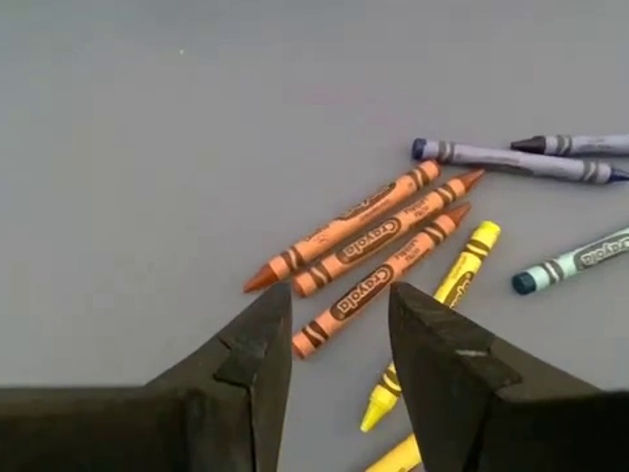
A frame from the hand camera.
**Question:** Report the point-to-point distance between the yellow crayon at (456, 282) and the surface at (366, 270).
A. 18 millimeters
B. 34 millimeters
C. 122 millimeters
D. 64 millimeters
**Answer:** B.

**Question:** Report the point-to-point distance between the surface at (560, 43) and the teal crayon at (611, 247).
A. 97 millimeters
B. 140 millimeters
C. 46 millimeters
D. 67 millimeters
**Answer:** A.

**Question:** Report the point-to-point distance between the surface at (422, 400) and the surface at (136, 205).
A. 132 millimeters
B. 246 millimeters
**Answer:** A.

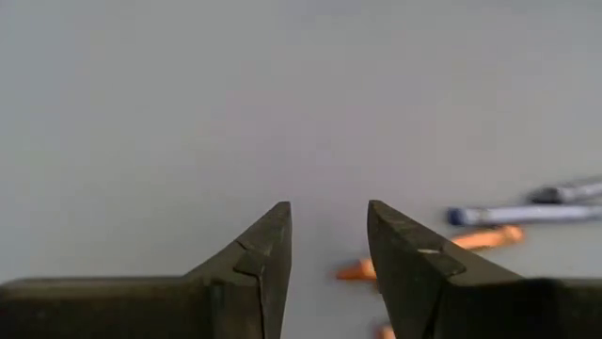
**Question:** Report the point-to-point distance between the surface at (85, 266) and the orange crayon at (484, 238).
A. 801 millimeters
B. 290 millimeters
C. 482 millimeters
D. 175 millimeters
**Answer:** D.

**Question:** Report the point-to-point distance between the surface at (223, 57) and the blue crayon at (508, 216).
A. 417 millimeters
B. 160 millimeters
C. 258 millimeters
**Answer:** B.

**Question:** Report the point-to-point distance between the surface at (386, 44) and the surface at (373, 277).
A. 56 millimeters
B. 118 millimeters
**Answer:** B.

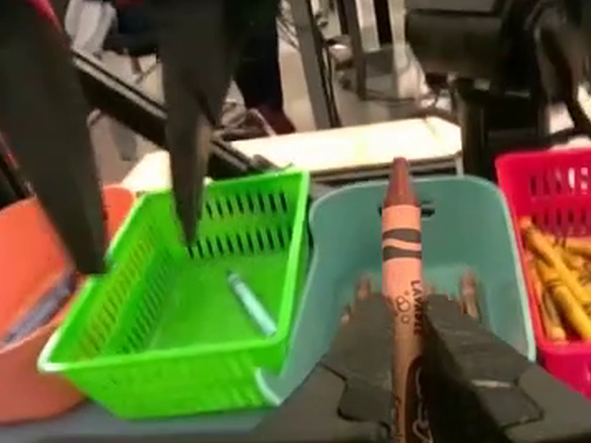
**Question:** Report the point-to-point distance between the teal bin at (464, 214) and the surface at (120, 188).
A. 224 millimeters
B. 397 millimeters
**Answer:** A.

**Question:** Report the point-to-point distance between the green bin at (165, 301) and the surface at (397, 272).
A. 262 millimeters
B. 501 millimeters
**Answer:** A.

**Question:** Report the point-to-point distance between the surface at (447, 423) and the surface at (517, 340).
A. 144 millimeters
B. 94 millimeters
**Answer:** A.

